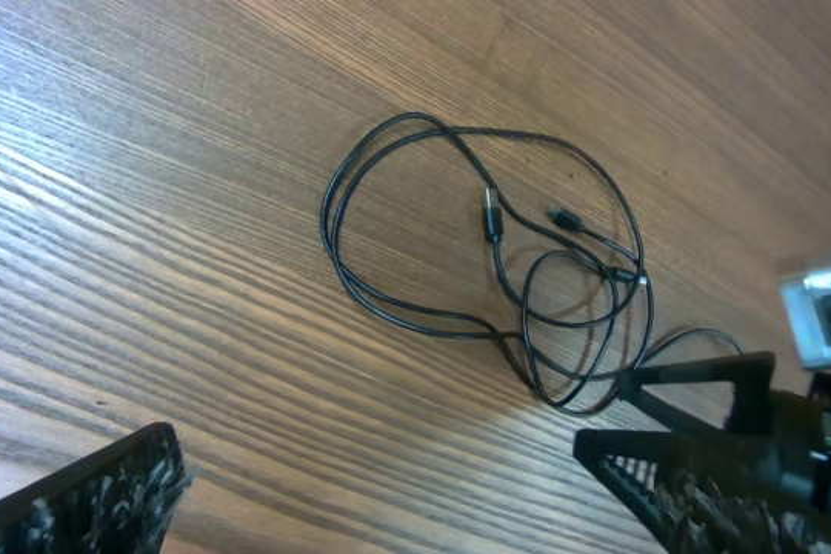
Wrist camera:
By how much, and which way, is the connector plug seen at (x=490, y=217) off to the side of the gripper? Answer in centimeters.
4.0 to the right
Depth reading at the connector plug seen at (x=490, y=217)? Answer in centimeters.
31.2
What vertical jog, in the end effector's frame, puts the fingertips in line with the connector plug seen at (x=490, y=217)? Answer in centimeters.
3.1 down
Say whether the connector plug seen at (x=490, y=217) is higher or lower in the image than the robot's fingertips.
higher
